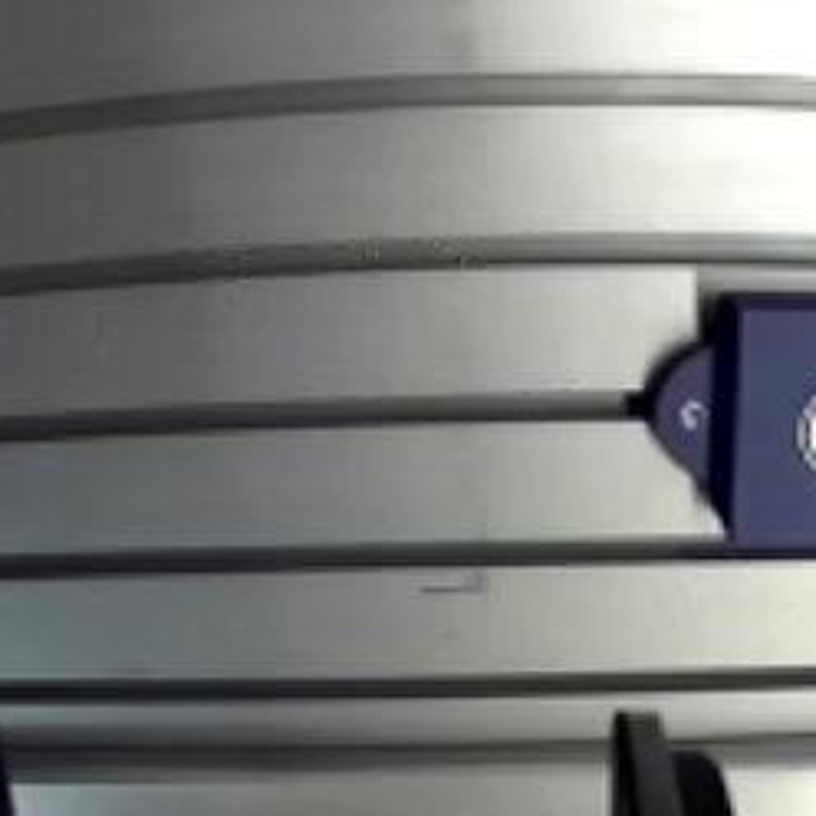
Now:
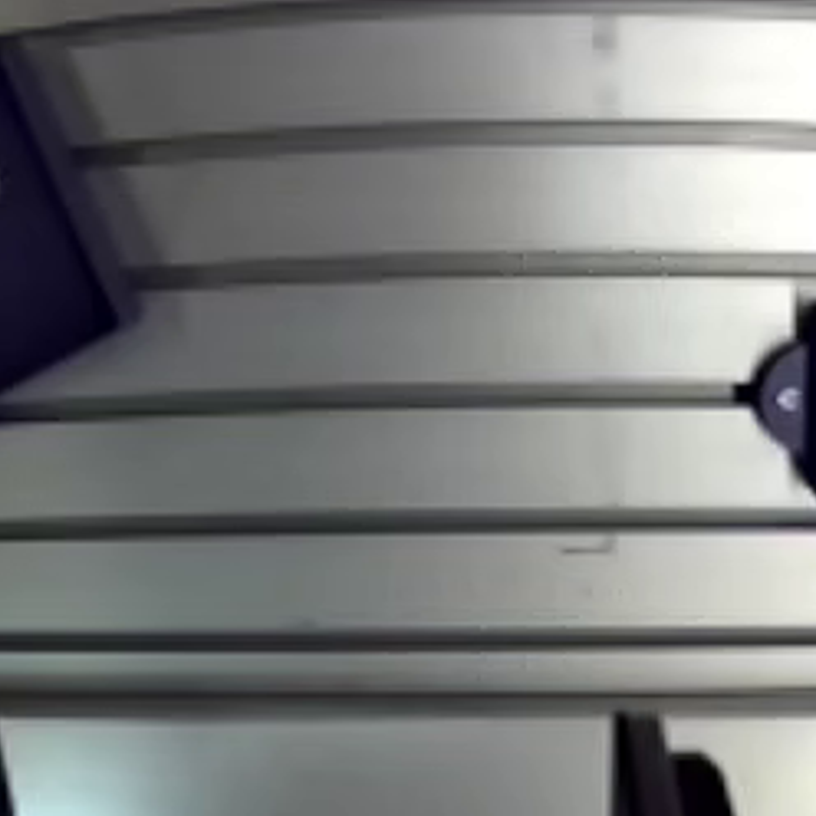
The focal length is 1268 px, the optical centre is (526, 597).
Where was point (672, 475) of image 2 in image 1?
[552, 502]
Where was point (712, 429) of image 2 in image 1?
[599, 448]
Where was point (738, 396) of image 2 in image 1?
[630, 408]
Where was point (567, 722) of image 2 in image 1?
[442, 777]
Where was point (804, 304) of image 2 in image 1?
[709, 297]
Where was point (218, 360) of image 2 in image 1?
[14, 381]
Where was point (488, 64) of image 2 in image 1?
[317, 11]
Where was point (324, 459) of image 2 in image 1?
[142, 491]
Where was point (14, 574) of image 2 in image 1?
out of view
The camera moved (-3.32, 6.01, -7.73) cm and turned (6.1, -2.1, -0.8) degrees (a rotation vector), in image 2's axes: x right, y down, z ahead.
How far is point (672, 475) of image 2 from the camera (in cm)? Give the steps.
Match in image 1: (552, 502)
Lens distortion: small
Corrected for the turn = (552, 502) rotated by (-6.1, 2.1, 0.8) degrees = (599, 638)
Disparity in y = 638 - 475 = 163 px
Pixels from centre = 638 - 597 = 41 px
Depth = (focal length * move down - pixels from centre * move ahead) / disparity = (1268 * 6.01 - 41 * (-7.73)) / 163 = (7620.68 - (-316.93)) / 163 = 7937.61 / 163 = 48.7 cm
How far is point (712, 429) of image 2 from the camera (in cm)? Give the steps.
Match in image 1: (599, 448)
Lens distortion: small
Corrected for the turn = (599, 448) rotated by (-6.1, 2.1, 0.8) degrees = (646, 585)
Disparity in y = 585 - 429 = 156 px
Pixels from centre = 585 - 597 = -12 px
Depth = (focal length * move down - pixels from centre * move ahead) / disparity = (1268 * 6.01 - (-12) * (-7.73)) / 156 = (7620.68 - 92.76) / 156 = 7527.92 / 156 = 48.3 cm
